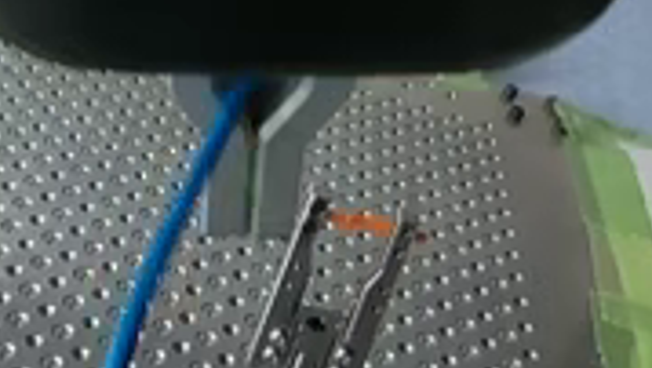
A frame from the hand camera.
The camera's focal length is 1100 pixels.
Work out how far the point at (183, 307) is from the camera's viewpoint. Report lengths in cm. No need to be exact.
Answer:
49 centimetres
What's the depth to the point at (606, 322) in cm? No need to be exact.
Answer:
58 centimetres
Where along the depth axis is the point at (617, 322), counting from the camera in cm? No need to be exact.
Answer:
59 centimetres
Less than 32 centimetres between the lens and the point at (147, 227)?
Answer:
no
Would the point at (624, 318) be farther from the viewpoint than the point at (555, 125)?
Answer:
no
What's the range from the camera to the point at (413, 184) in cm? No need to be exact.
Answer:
64 centimetres
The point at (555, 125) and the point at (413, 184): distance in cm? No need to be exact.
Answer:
16 centimetres
